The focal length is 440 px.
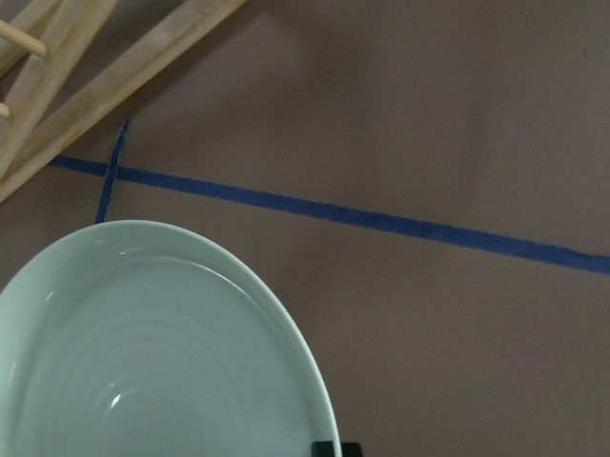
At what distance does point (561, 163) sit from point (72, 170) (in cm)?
33.2

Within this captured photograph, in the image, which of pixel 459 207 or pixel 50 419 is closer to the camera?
pixel 50 419

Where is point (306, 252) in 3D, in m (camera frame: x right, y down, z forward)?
(0.001, 0.014, 0.270)

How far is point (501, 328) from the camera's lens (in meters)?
0.231

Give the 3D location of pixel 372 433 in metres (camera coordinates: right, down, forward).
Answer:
(0.037, 0.113, 0.246)

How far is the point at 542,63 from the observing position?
0.238 meters

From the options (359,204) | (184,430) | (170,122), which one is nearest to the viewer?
(184,430)

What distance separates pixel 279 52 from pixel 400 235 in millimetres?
145

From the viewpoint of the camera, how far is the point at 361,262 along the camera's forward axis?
0.848 feet

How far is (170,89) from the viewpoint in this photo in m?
0.317

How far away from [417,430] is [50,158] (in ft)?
1.058

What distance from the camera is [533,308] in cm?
22.7

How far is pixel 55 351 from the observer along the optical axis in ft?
0.692

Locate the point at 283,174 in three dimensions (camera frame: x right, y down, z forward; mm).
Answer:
(-14, -35, 281)

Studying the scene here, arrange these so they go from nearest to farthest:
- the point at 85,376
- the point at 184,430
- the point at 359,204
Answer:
the point at 184,430
the point at 85,376
the point at 359,204

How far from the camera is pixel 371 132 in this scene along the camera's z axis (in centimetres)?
26.5

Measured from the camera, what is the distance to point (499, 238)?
23.5 centimetres

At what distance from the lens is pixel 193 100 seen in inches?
12.19

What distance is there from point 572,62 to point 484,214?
9.3cm

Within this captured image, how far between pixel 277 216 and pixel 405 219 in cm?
7.9

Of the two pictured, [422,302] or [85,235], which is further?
[422,302]

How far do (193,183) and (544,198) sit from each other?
0.215 meters

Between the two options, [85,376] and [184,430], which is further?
[85,376]
